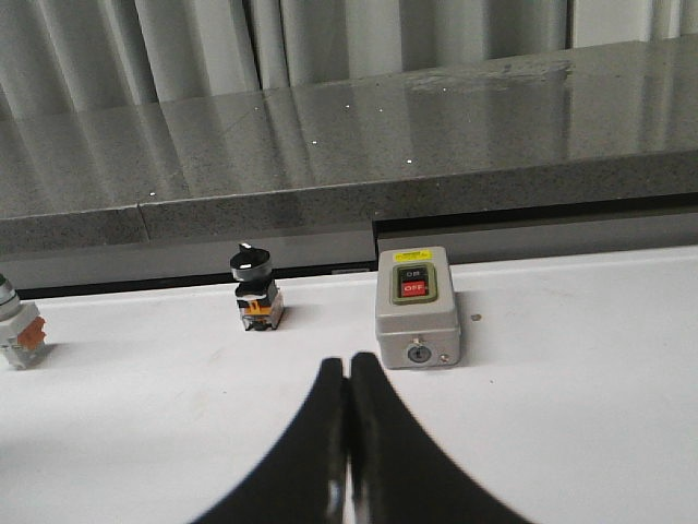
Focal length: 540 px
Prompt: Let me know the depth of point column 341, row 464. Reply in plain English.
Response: Seen from the camera, point column 341, row 464 lies at a depth of 7 cm.

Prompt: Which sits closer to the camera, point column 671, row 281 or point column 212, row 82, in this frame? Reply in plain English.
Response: Of point column 671, row 281 and point column 212, row 82, the one in front from the camera's view is point column 671, row 281.

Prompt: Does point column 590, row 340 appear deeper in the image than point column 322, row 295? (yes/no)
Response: No.

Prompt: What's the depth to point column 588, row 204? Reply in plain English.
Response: The distance between the lens and point column 588, row 204 is 49 cm.

